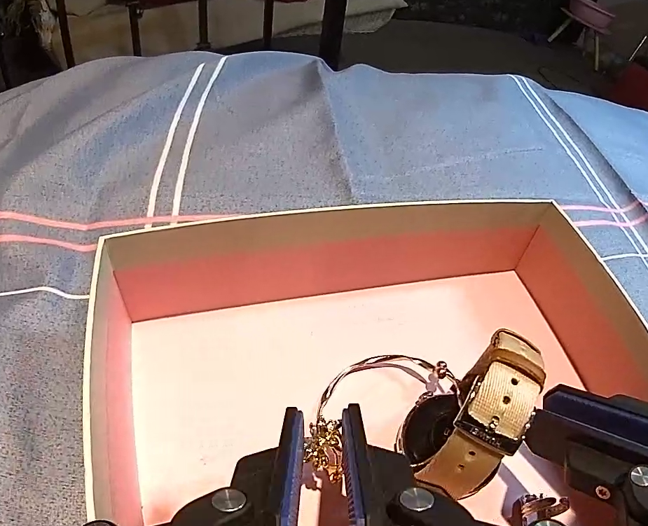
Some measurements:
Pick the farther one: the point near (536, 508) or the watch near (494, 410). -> the point near (536, 508)
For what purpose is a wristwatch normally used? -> Telling the time.
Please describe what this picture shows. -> A gripper reaches into a box containing a wristwatch and some jewellery, which rests on a blue cloth with white and pink stripes.
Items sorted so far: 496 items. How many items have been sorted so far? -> 496 items.
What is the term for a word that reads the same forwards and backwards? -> Such a word is called a palindrome.
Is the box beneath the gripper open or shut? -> Open.
